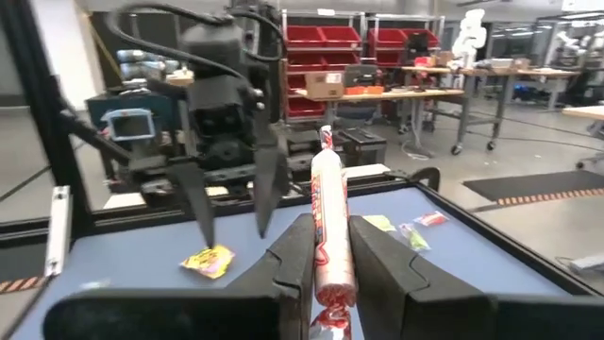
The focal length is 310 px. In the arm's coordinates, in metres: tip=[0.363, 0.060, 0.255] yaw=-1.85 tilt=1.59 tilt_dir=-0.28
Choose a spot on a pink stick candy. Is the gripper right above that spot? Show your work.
Pink stick candy: pixel (326, 227)
Spot straight below the gripper: (334, 223)
Offset right in the picture ≈ -0.003 m
Offset up in the picture ≈ -0.010 m
Picture right, in the arm's axes = (cos(yaw), sin(yaw)) = (cos(-1.85), sin(-1.85)) = (-0.276, -0.961)
Picture up, in the arm's axes = (-sin(yaw), cos(yaw)) = (0.961, -0.276)
Move = offset right × picture right + offset up × picture up = -0.003 × (-0.276, -0.961) + (-0.010) × (0.961, -0.276) = (-0.009, 0.006) m
Target = tip + move = (0.363, 0.060) + (-0.009, 0.006) = (0.354, 0.066) m
Length of the move = √((-0.009)² + 0.006²) = 0.011 m
Lined up (within 0.02 m)? 0.011 < 0.02, so yes
